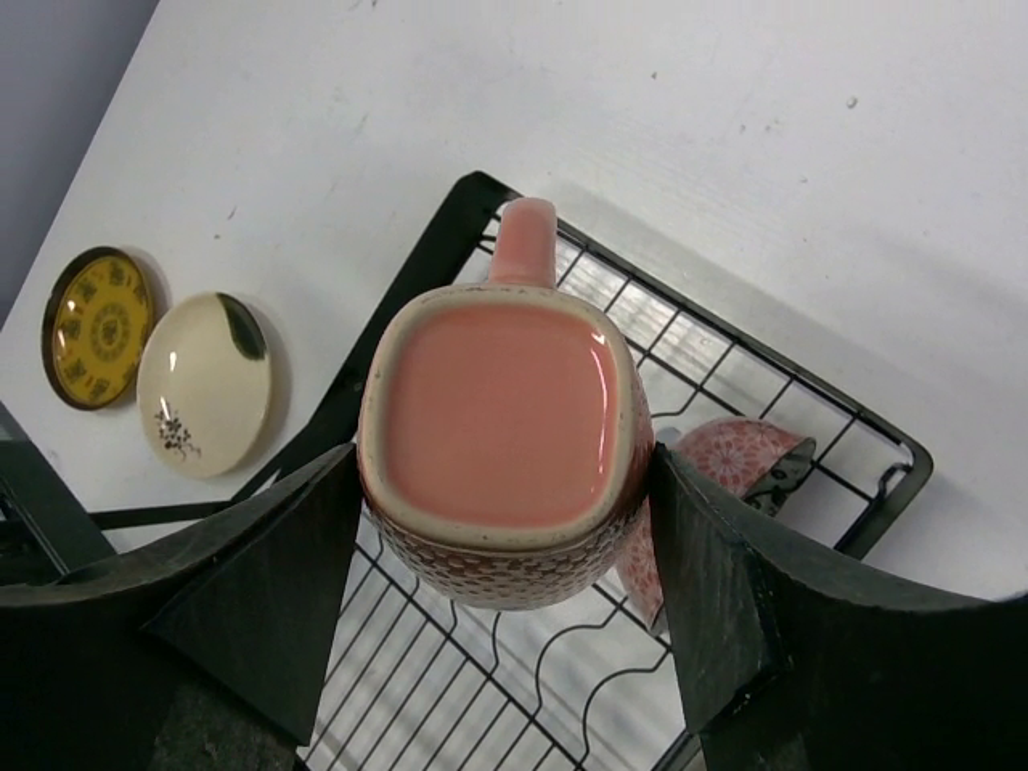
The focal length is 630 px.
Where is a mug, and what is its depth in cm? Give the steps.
Pixel: (505, 434)
Endpoints: (425, 294), (583, 587)
Size in pixels = sqrt((583 - 425)^2 + (587 - 294)^2) = 333 px
Real size: about 6.5 cm
Distance from the camera = focal length * real size / size in pixels = 630 * 6.5 / 333 = 12.3 cm
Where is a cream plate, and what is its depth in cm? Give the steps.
Pixel: (204, 368)
Endpoints: (203, 294), (203, 477)
Size in pixels = 477 - 294 = 183 px
Real size: about 15.2 cm
Distance from the camera = focal length * real size / size in pixels = 630 * 15.2 / 183 = 52.3 cm
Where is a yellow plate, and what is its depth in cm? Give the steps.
Pixel: (98, 320)
Endpoints: (68, 403), (122, 252)
Size in pixels = sqrt((122 - 68)^2 + (403 - 252)^2) = 160 px
Real size: about 15.1 cm
Distance from the camera = focal length * real size / size in pixels = 630 * 15.1 / 160 = 59.5 cm
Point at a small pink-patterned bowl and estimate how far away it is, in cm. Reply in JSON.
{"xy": [750, 456], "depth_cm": 25.7}
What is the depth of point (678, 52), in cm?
39.6
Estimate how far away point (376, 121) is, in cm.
48.6
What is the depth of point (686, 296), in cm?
38.1
